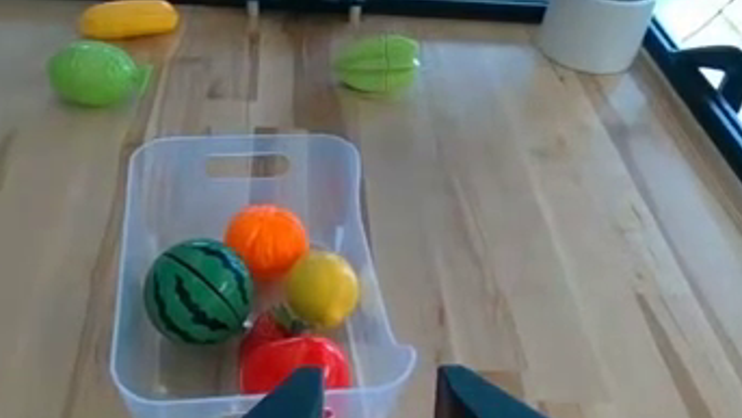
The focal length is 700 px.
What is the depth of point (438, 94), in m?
0.636
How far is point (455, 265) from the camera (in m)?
0.483
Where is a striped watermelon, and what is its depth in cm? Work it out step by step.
Location: (195, 280)
Edges: (146, 292), (252, 292)
Size in pixels = 252 - 146 = 106 px
Physical size ≈ 5.9 cm
Distance from the camera = focal length × physical size / size in pixels = 700 × 5.9 / 106 = 39.0 cm
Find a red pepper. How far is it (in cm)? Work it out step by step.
Location: (293, 347)
Edges: (242, 367), (347, 360)
Size in pixels = √((347 - 242)² + (367 - 360)²) = 105 px
Physical size ≈ 5.8 cm
Distance from the camera = focal length × physical size / size in pixels = 700 × 5.8 / 105 = 38.7 cm
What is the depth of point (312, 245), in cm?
47.9
